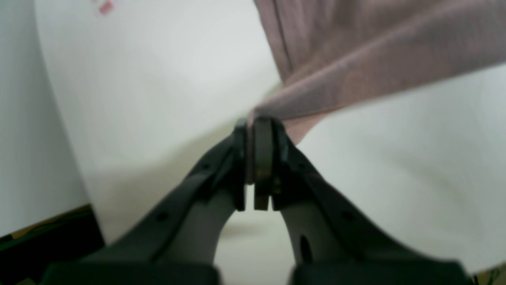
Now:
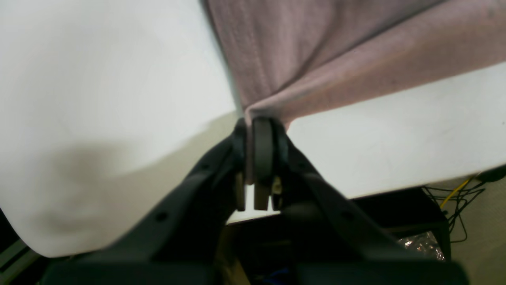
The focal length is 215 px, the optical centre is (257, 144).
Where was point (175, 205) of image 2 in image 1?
on the gripper
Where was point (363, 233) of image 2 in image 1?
on the gripper
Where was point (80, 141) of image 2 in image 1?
hidden
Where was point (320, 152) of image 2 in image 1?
hidden
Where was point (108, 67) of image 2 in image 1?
hidden
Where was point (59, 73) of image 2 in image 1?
hidden
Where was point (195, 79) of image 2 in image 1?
hidden
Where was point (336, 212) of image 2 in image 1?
on the gripper
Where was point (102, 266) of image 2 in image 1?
on the gripper
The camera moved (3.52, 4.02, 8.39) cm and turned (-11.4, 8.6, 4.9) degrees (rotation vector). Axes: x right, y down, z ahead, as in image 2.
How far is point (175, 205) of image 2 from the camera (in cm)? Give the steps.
Same point in image 1: it moves with the camera, so can't triangulate
Estimated depth ≈ 6.5 cm
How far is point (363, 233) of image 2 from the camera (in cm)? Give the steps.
Same point in image 1: it moves with the camera, so can't triangulate
Estimated depth ≈ 5.7 cm
